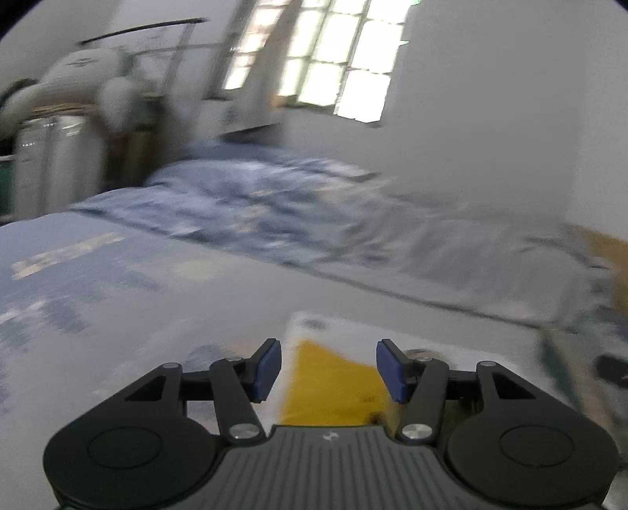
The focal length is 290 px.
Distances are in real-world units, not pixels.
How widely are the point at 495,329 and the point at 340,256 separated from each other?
44.1 centimetres

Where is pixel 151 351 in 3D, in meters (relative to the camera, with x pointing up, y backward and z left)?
(-0.083, -0.268, 0.194)

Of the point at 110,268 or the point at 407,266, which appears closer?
the point at 110,268

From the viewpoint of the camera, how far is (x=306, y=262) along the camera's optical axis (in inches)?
26.33

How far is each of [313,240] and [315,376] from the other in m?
0.544

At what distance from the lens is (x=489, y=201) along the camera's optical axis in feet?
4.305

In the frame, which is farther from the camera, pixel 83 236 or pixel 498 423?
pixel 83 236

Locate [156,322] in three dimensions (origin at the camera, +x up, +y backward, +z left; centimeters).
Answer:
(-5.9, -31.9, 21.8)

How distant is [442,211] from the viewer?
41.77 inches

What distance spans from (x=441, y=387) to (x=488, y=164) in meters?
1.544

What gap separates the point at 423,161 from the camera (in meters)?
1.304

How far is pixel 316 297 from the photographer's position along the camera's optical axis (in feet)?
1.730

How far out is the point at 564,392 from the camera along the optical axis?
0.370m

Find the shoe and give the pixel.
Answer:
(419, 356)

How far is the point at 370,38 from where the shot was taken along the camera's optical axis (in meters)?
1.246

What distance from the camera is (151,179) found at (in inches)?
40.33

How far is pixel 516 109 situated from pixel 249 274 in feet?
5.232

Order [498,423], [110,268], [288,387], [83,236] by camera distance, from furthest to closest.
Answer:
[83,236]
[110,268]
[288,387]
[498,423]
